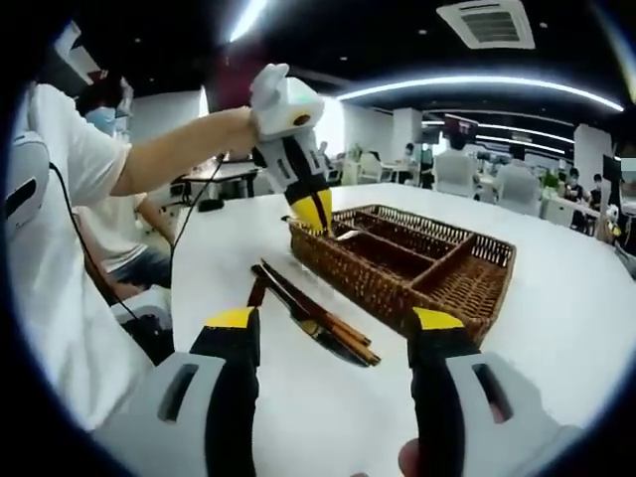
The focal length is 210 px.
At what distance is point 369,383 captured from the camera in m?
0.137

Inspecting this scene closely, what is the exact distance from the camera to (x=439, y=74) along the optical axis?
2614 mm

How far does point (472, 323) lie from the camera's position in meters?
0.131

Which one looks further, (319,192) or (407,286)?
(319,192)

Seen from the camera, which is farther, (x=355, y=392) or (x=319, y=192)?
(x=319, y=192)

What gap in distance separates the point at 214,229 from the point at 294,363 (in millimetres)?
425

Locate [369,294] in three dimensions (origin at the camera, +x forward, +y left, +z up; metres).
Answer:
(0.225, -0.045, -0.079)

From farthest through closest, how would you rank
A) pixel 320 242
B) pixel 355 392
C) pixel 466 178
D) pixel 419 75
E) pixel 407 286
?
pixel 419 75 > pixel 466 178 > pixel 320 242 > pixel 407 286 > pixel 355 392

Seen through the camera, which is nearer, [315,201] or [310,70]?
[315,201]

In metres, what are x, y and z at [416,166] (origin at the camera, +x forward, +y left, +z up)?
(3.621, -1.640, 1.086)

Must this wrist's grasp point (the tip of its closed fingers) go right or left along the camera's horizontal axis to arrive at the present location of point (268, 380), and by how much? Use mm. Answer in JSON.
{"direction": "left", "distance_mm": 63}

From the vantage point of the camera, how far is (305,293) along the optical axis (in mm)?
262

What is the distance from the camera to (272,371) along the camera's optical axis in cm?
14.6

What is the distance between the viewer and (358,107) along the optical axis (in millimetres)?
4594

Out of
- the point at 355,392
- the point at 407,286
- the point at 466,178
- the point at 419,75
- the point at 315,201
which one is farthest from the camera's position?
the point at 419,75

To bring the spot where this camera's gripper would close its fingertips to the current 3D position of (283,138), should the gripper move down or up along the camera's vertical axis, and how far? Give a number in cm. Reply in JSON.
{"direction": "up", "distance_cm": 15.2}

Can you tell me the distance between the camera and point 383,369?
0.150m

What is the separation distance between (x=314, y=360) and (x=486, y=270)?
300 millimetres

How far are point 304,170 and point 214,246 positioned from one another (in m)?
0.274

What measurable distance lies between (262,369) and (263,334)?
0.045 metres

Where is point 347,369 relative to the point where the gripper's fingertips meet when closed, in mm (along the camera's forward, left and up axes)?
(25, -4, -72)

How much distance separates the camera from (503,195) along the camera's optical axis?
4.552 ft

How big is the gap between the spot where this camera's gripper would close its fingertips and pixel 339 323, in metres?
0.086

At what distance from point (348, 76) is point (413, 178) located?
2361 mm

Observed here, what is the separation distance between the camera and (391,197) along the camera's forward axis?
0.880m

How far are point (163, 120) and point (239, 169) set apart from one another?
11.412ft

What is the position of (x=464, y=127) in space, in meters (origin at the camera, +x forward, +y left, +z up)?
(2.458, -2.039, 1.459)
